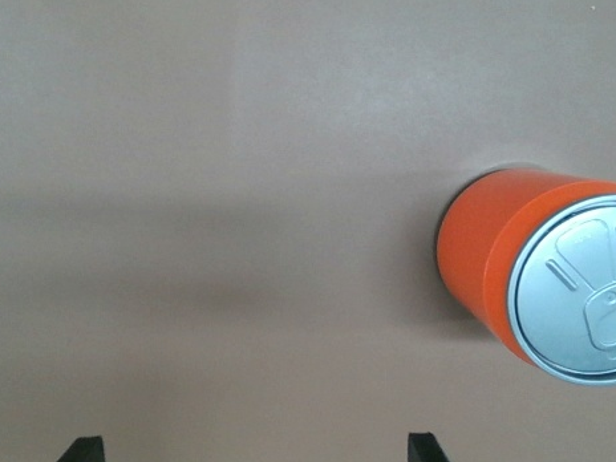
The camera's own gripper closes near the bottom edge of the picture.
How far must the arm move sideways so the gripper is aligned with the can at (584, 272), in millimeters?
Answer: Something like 254 mm to the right.
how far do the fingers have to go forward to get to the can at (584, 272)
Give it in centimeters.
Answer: Something like 25.6 cm.
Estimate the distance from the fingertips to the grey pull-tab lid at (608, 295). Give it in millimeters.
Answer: Distance is 377 mm.
